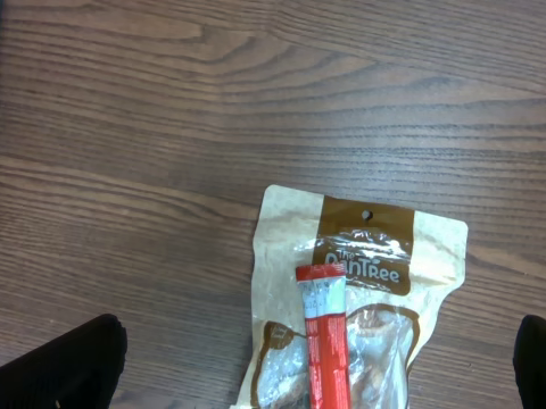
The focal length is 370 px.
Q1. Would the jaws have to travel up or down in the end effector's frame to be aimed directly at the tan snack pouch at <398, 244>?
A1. Down.

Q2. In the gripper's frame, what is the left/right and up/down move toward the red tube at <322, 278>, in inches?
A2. 0.2in to the right, 3.2in down.

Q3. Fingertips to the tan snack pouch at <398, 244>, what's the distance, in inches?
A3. 7.2in.

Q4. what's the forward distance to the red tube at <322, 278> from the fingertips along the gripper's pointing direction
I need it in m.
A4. 0.132m.

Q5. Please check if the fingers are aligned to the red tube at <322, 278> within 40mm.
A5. No.

